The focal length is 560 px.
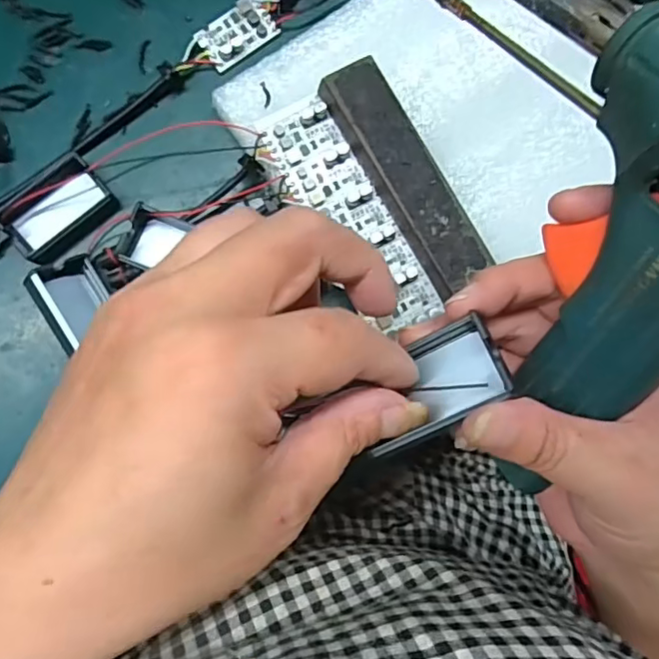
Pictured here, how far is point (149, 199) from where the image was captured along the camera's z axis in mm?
293

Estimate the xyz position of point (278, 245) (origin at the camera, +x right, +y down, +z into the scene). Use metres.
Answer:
(-0.013, -0.022, 0.147)

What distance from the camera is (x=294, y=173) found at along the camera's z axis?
282 millimetres

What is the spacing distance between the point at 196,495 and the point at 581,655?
155 millimetres

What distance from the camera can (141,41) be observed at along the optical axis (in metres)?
0.294

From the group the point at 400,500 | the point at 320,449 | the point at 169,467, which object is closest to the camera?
the point at 169,467

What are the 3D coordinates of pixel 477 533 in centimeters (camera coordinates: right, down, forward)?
(9.8, 13.4, 36.9)

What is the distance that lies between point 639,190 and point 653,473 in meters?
0.084

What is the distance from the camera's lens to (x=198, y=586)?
0.128 metres

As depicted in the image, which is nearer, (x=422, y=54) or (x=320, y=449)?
(x=320, y=449)

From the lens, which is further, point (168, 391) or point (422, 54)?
point (422, 54)

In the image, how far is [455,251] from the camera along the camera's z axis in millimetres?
276

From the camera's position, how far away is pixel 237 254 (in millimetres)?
144

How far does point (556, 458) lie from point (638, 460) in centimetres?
2.5

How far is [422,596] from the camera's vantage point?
0.742 feet

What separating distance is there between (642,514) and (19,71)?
33.4 centimetres

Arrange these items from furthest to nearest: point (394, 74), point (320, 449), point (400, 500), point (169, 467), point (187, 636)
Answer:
1. point (400, 500)
2. point (394, 74)
3. point (187, 636)
4. point (320, 449)
5. point (169, 467)

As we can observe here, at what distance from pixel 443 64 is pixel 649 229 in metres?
0.181

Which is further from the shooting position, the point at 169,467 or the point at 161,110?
the point at 161,110

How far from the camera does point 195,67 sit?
0.964 feet

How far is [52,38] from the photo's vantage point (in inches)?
11.29

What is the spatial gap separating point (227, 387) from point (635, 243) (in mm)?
123

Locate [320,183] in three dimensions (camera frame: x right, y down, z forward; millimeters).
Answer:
(-5, -74, 284)
